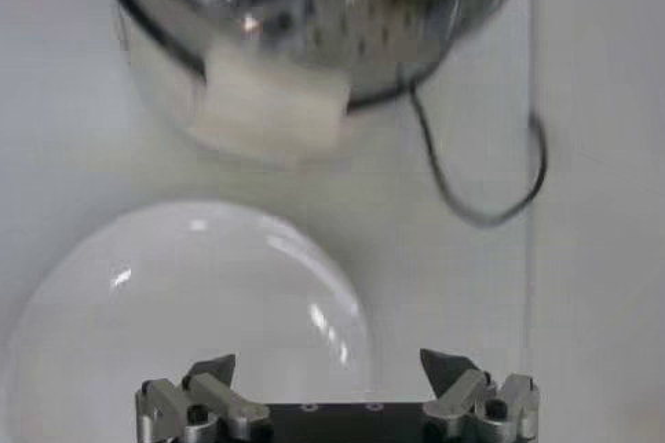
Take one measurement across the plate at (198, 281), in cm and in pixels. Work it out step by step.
Physical size ≈ 30.3 cm
Opposite edges: (6, 423), (334, 262)
Size in pixels = sqrt((334 - 6)^2 + (423 - 262)^2) = 365 px
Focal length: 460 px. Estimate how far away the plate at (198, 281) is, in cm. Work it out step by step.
Distance = focal length * physical size / size in pixels = 460 * 30.3 / 365 = 38.2 cm
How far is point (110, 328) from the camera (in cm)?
39.2
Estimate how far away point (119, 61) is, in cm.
42.9
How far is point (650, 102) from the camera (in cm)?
60.5
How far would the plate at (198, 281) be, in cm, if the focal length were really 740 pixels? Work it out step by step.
Distance = focal length * physical size / size in pixels = 740 * 30.3 / 365 = 61.4 cm
